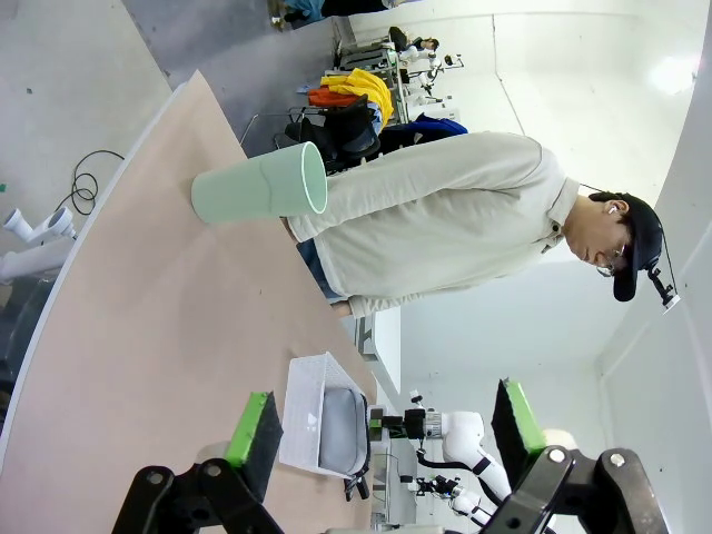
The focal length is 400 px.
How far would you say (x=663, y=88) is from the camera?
11.434 feet

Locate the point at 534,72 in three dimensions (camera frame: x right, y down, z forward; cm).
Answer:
(237.8, -267.2, 456.4)

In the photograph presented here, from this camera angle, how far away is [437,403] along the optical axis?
145.84 inches

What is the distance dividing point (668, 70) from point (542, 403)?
13.439 feet

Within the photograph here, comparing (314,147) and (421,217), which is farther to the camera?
(421,217)

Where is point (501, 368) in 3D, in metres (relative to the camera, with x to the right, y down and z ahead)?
(1.404, 0.926, 3.672)

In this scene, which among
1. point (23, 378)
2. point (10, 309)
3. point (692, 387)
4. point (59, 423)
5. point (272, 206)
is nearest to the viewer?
point (23, 378)

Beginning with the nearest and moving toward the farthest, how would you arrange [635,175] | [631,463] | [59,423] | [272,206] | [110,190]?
1. [631,463]
2. [59,423]
3. [110,190]
4. [272,206]
5. [635,175]

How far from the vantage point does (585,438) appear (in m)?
3.08

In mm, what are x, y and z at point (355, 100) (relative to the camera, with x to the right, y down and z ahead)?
(-5, -998, 2192)

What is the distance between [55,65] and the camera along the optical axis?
92.3cm

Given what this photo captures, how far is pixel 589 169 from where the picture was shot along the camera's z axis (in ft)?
11.71

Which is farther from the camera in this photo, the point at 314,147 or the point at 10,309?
the point at 10,309

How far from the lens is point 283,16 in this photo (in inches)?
102.69

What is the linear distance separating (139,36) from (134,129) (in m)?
0.44

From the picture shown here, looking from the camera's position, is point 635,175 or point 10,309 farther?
point 635,175

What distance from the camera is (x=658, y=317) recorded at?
7.418ft

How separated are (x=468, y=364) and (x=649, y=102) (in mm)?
3943

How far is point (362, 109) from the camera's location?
2067mm

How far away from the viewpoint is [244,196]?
45.5 cm

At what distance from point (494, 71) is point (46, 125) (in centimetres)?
525.7

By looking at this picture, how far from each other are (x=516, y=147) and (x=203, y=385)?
2.482 feet

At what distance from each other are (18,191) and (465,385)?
3.76m
